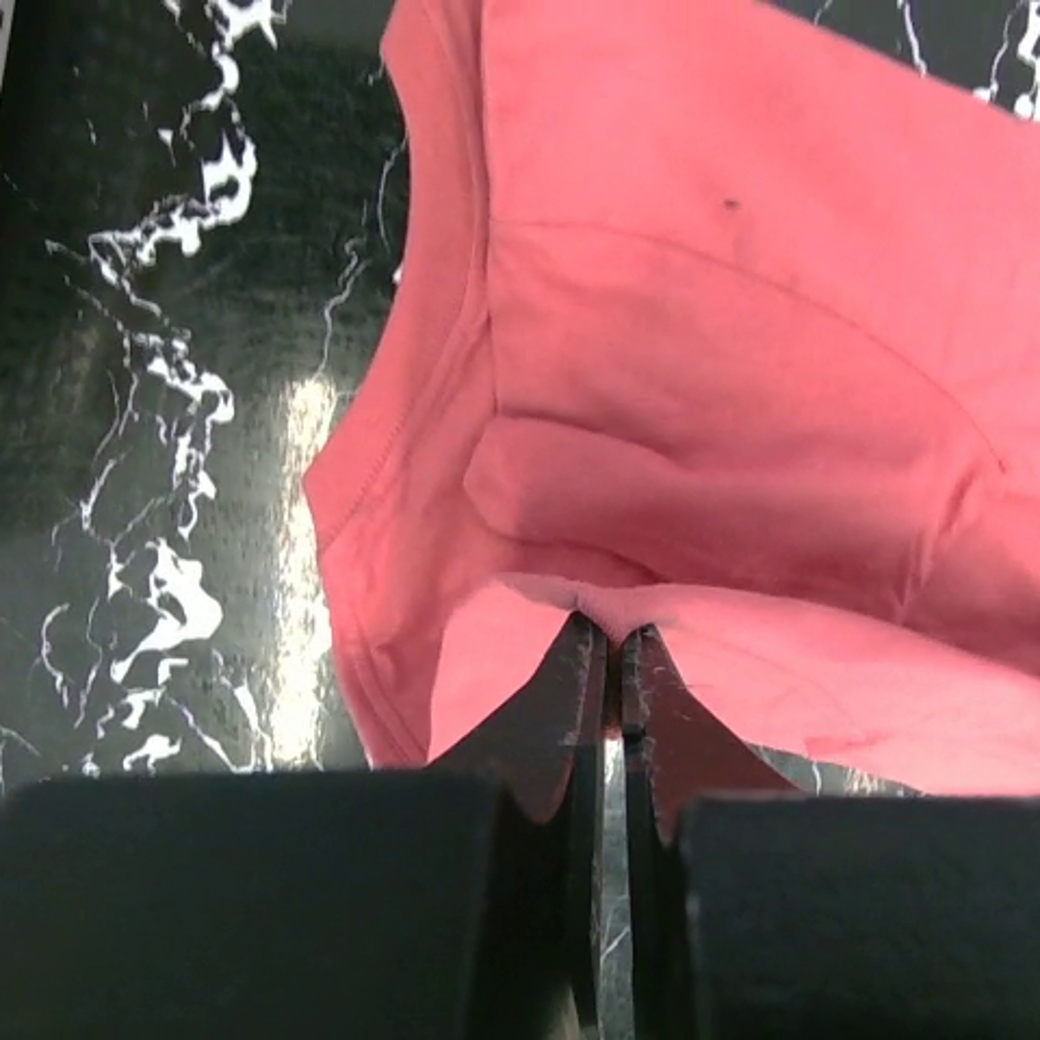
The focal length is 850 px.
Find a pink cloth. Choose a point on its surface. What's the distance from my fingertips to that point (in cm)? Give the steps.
Where the fingertips would meet: pixel (618, 637), depth ≈ 14.9 cm
Pink cloth: pixel (796, 358), depth ≈ 31.3 cm
Forward = object depth - fingertip depth = 31.3 - 14.9 = 16.4 cm
Right of the fingertips ≈ 6.4 cm
Down from the fingertips ≈ -8.2 cm
Straight-line distance = √(forward² + right² + down²) = √(16.4² + 6.4² + (-8.2)²) = 19.4 cm
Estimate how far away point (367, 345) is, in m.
0.297
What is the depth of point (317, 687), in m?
0.327
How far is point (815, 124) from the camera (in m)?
0.293
